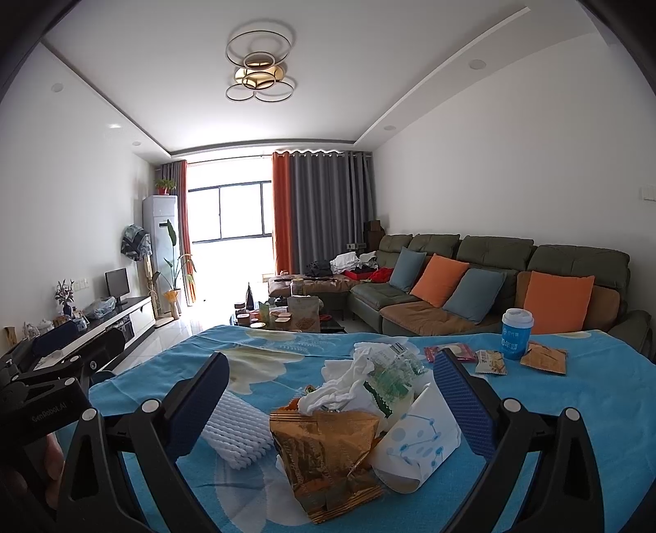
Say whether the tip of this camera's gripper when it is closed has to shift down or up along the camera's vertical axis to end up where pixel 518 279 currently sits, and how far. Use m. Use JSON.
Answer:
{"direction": "up", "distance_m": 0.067}

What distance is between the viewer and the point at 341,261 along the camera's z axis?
3125 millimetres

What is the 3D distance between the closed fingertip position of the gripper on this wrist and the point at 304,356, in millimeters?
292

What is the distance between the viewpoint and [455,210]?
208.4 centimetres

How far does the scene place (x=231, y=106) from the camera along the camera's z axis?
197.1 centimetres

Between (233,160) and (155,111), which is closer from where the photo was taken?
(155,111)

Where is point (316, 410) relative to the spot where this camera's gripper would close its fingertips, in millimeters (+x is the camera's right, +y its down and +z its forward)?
(-12, 61, 48)

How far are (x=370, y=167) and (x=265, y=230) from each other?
1.985 meters

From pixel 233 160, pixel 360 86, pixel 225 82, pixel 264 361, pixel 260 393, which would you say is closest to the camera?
pixel 260 393

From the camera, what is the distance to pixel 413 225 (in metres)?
2.827

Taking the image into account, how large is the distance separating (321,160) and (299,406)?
3.966 metres

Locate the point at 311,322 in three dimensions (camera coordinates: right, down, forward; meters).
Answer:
(-0.093, 0.189, 1.233)

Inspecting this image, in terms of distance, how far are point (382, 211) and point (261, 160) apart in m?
2.078

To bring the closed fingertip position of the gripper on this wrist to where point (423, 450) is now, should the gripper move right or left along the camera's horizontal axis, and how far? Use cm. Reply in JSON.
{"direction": "right", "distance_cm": 6.9}

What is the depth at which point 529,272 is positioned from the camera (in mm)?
1138

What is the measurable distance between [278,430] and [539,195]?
1889mm

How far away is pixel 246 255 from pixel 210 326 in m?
1.544

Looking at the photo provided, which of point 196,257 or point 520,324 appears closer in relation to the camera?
point 520,324

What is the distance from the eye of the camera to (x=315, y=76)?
167.7cm

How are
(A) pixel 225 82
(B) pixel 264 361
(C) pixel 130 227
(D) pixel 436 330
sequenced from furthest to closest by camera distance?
(C) pixel 130 227
(A) pixel 225 82
(D) pixel 436 330
(B) pixel 264 361

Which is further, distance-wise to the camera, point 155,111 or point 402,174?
point 402,174

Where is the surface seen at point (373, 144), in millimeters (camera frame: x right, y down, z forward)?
(654, -2125, 3371)

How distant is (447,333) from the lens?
3.857ft

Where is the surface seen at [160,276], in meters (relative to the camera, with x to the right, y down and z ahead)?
(-2.215, -0.109, 2.746)

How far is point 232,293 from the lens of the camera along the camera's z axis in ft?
12.555

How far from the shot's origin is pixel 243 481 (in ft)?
0.515

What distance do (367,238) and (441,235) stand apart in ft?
5.392
